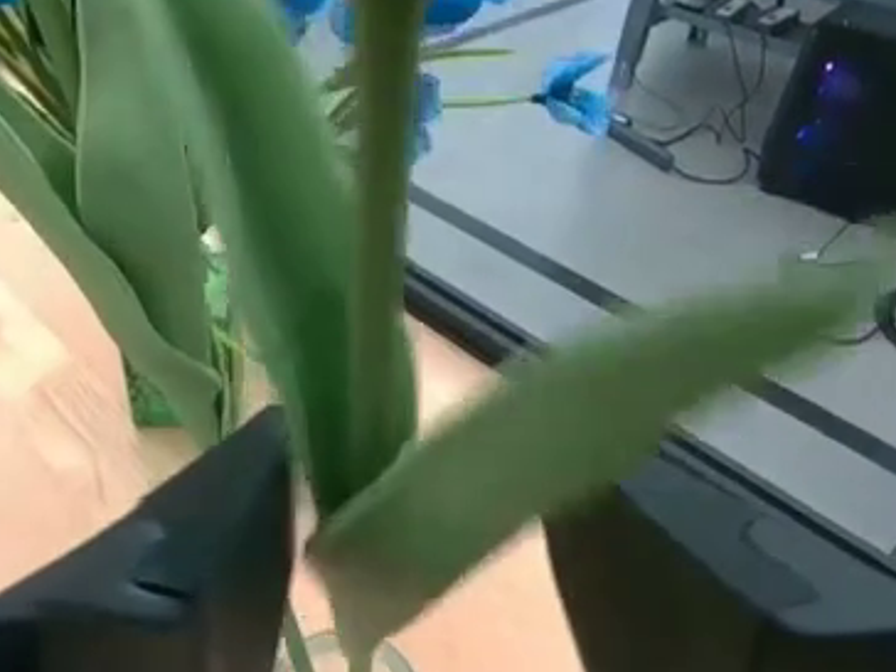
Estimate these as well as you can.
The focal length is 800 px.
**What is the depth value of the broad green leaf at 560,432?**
It's 0.07 m away.

